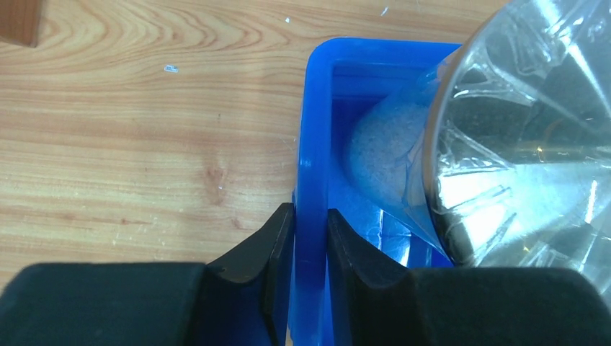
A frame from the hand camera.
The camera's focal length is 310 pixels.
1. Roughly how much farther back than the point at (x=491, y=147) is the point at (x=297, y=107) in m?
Roughly 0.115 m.
2. Please report the distance between the lens and the point at (x=40, y=122). Use m.
Roughly 0.204 m.
3. how about the point at (x=453, y=143), is it farther than 0.18 m from the camera
Write 1 for yes and 0 for no.
0
